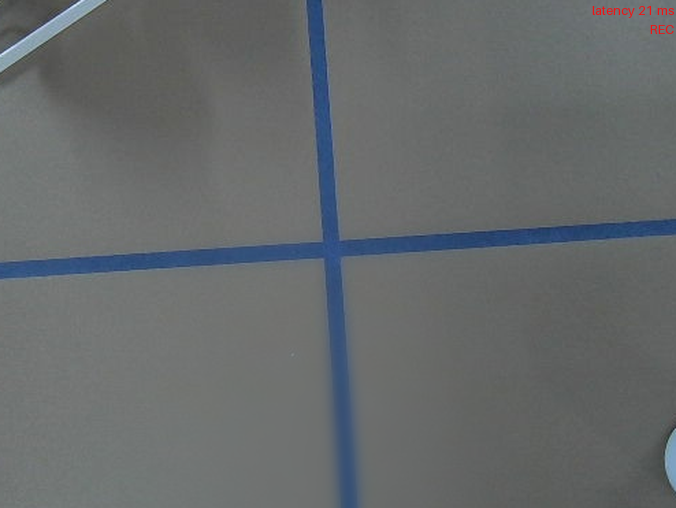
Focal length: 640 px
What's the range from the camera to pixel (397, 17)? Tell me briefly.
Roughly 16 inches.
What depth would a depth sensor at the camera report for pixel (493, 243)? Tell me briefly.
Close to 16 inches.
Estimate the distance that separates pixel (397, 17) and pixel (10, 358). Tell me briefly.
Best guess: 12 inches.
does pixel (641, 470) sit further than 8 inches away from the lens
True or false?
True
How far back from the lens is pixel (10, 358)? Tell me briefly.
15 inches.
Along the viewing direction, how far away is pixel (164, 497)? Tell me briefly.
15 inches.
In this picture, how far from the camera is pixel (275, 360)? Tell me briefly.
It's 15 inches away.
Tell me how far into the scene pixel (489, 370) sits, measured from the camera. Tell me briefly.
15 inches from the camera.
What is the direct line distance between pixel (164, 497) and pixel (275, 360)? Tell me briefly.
Close to 4 inches.
